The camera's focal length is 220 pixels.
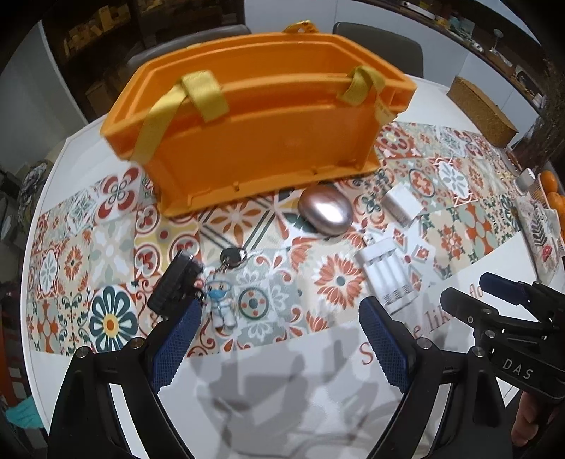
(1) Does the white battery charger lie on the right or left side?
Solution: right
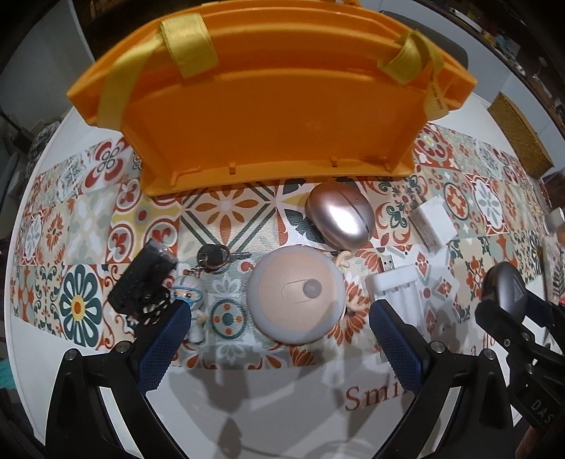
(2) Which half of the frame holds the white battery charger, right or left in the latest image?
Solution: right
